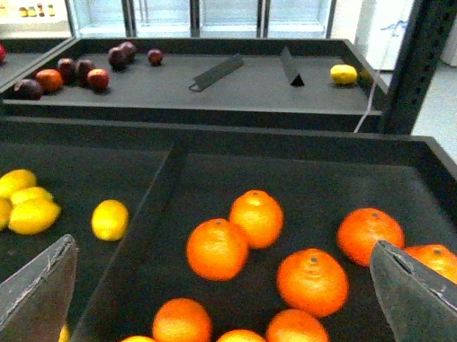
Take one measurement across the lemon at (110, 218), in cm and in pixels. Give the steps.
Physical size ≈ 7.8 cm
Edge pixels: (110, 199), (110, 241)
Apparent size = 241 − 199 = 42 px
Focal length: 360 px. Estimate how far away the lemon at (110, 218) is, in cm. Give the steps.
Depth = focal length × physical size ÷ apparent size = 360 × 7.8 ÷ 42 = 66.9 cm
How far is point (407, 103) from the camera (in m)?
0.797
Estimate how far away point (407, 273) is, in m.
0.084
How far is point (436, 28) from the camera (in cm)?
68.8
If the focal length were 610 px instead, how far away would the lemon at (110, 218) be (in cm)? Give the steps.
Depth = focal length × physical size ÷ apparent size = 610 × 7.8 ÷ 42 = 113.3 cm
